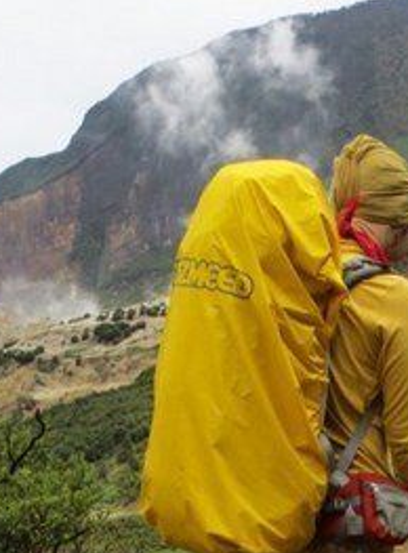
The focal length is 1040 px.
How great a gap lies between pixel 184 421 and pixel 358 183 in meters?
1.00

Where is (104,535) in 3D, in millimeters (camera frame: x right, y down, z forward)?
(-1151, 2978, 11827)

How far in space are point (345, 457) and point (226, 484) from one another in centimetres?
45

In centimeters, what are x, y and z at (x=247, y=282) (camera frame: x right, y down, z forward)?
(12, 2, 293)

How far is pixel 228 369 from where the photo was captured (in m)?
2.91

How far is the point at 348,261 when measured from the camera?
3202mm

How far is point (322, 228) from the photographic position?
119 inches

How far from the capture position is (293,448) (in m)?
2.95

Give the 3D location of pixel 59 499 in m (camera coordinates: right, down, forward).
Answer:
(-1.39, 2.15, 9.94)

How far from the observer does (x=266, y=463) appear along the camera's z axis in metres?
2.92

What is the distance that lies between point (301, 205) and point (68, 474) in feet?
26.2

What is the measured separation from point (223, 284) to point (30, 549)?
7.80 metres

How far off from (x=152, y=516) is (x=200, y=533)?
0.62 ft

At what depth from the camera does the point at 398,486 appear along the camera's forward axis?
3.22 meters

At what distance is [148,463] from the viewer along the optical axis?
3.03 metres

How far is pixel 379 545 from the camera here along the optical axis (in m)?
3.19

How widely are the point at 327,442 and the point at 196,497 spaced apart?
1.54 feet

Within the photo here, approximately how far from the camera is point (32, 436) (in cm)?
1163
